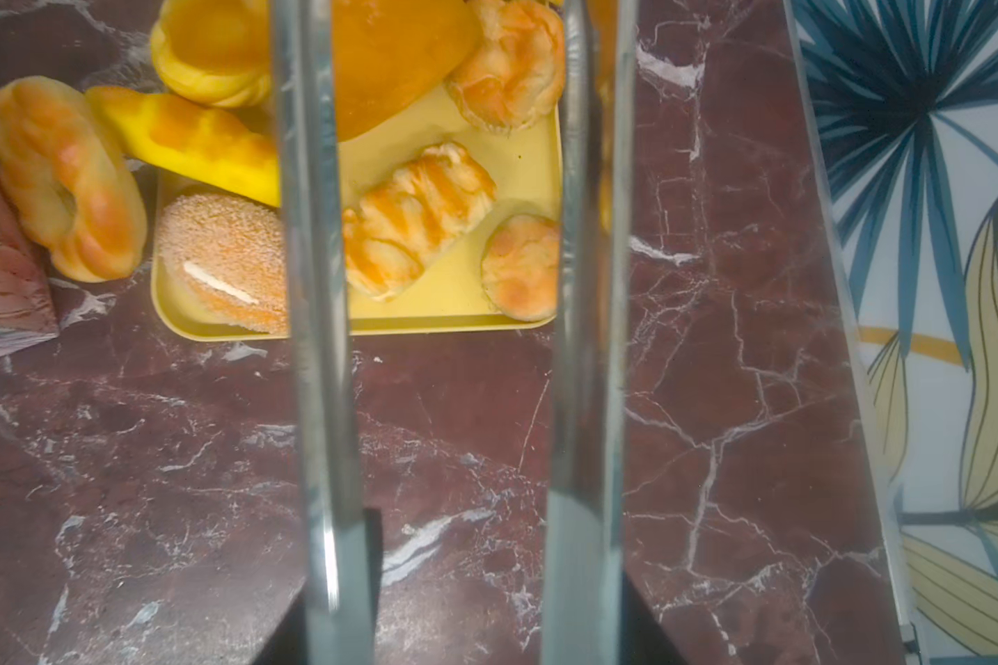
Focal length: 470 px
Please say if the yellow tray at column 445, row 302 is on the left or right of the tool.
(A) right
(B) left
(B)
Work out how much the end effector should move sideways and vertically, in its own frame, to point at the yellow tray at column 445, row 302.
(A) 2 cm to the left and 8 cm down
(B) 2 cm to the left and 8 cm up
(A)
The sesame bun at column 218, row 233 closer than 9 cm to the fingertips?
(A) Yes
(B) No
(B)
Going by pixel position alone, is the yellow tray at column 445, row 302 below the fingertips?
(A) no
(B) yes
(A)
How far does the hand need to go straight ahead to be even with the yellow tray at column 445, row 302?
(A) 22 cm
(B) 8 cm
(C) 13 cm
(A)
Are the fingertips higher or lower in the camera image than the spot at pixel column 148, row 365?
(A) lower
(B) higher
(A)
